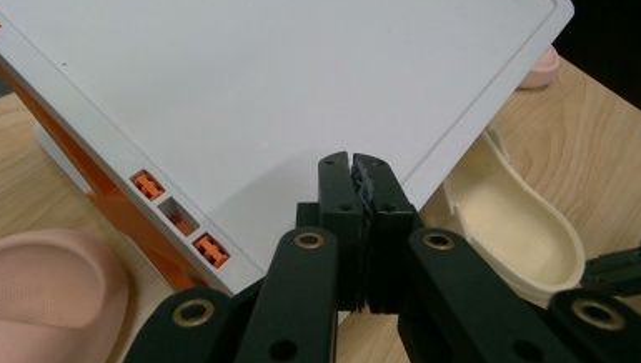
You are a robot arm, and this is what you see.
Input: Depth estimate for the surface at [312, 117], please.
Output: about 128 millimeters
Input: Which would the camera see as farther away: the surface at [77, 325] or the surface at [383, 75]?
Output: the surface at [77, 325]
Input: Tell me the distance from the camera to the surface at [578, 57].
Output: about 630 millimeters
